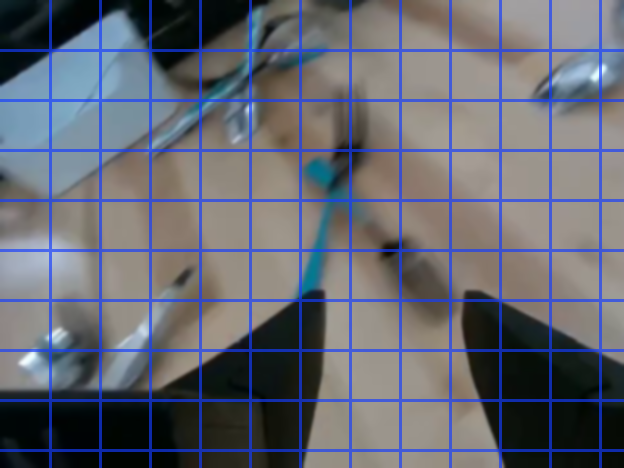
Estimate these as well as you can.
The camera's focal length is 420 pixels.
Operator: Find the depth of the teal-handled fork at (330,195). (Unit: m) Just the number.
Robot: 0.304
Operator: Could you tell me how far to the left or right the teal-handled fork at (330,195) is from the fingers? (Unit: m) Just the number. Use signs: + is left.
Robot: 0.031
